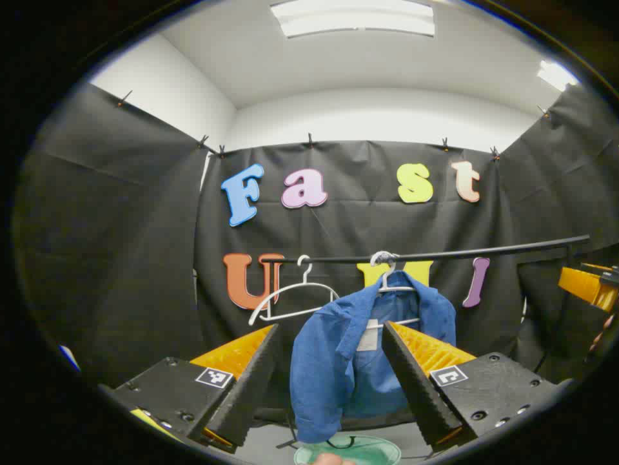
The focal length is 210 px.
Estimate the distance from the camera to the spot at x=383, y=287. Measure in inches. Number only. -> 15.5
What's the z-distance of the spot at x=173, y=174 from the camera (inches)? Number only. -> 32.1
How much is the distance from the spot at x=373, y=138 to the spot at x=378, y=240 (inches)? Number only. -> 29.3
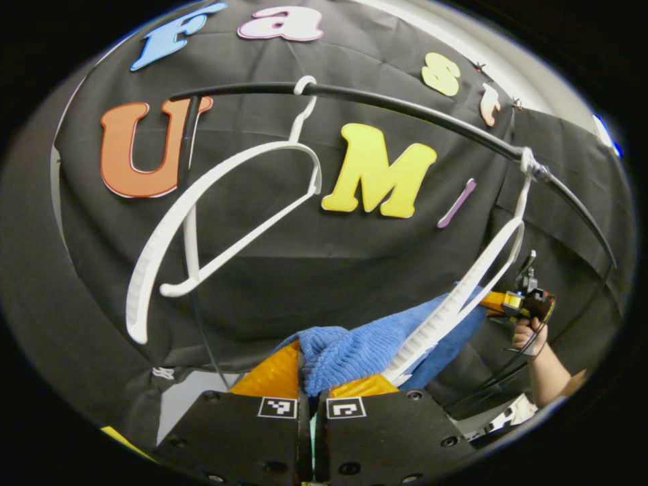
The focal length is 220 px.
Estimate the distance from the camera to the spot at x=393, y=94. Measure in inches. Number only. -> 17.3
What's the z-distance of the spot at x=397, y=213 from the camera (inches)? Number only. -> 26.8
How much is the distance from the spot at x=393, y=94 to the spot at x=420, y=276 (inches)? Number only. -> 32.3
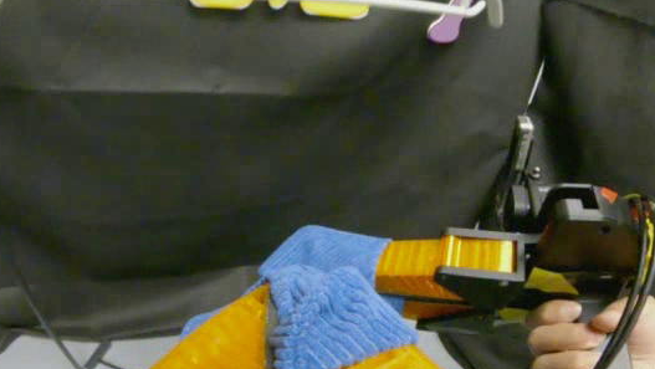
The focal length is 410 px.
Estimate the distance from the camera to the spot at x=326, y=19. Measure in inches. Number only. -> 25.9
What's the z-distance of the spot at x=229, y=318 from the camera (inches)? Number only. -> 4.6
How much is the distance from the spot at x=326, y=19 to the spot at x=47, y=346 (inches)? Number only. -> 49.2
